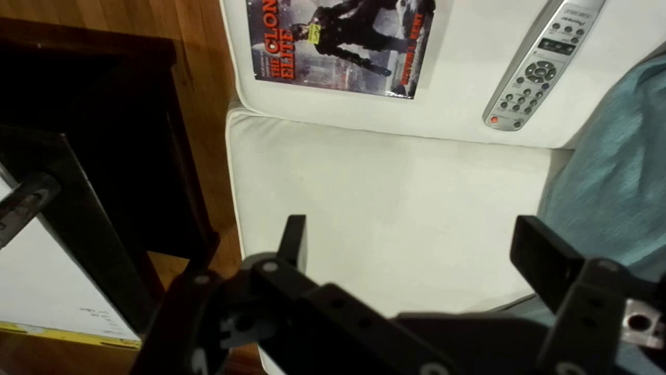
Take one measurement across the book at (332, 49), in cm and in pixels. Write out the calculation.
True size ≈ 17.1 cm
Opposite edges: (251, 49), (425, 49)
Apparent size = 425 - 251 = 174 px
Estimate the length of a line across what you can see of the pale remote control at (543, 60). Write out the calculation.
True size ≈ 5.1 cm
Opposite edges: (520, 46), (562, 73)
Apparent size = sqrt((562 - 520)^2 + (73 - 46)^2) = 50 px
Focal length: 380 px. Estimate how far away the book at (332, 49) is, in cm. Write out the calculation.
Depth = focal length * true size / apparent size = 380 * 17.1 / 174 = 37.3 cm
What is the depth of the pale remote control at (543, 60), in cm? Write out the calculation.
Depth = focal length * true size / apparent size = 380 * 5.1 / 50 = 38.8 cm
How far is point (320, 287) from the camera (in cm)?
9.7
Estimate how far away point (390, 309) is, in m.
0.760
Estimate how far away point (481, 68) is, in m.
0.404
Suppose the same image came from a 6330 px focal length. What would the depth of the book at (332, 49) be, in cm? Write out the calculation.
Depth = focal length * true size / apparent size = 6330 * 17.1 / 174 = 622.1 cm
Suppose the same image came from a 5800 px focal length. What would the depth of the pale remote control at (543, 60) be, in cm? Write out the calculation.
Depth = focal length * true size / apparent size = 5800 * 5.1 / 50 = 591.6 cm
